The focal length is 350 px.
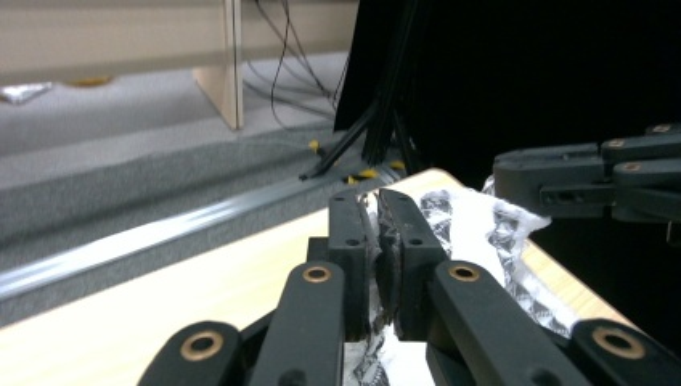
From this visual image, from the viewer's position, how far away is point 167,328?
1.086 feet

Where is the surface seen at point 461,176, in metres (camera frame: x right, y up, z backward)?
(0.440, 0.062, -1.267)

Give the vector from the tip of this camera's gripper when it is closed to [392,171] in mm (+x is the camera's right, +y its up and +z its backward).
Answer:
(229, 108, -1486)

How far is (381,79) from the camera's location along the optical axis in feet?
4.406

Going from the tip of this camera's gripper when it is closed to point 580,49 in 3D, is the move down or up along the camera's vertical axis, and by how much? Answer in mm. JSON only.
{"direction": "up", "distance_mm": 354}

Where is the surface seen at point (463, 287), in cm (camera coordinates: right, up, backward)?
(2.3, -1.8, -6.6)

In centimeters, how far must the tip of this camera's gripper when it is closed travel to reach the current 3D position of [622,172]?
9.3

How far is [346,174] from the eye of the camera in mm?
1526

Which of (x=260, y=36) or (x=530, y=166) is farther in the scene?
(x=260, y=36)

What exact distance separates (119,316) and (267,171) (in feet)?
3.845

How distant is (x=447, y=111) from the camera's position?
1244 millimetres

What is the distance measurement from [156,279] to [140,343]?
6.9cm

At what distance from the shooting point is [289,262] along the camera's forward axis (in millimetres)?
409

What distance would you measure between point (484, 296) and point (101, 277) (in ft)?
4.019

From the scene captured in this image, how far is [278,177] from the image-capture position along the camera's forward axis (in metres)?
1.465

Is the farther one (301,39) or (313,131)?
(313,131)

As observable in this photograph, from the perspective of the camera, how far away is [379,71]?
1335 millimetres

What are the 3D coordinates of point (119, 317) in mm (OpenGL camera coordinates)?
(-212, -119, -331)

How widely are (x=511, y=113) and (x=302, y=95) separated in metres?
1.253

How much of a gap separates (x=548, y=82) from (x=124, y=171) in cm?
146.5

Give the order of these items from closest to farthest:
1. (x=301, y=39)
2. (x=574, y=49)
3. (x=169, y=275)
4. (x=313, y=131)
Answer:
(x=169, y=275) < (x=574, y=49) < (x=301, y=39) < (x=313, y=131)

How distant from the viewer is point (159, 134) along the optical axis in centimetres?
154.1

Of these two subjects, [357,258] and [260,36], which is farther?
[260,36]

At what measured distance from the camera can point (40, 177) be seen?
1.244 meters

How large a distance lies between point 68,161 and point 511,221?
1633 millimetres

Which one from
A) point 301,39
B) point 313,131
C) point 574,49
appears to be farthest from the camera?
point 313,131

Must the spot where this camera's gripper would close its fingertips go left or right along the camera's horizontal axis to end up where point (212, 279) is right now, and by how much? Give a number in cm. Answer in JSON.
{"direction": "left", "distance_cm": 14.8}
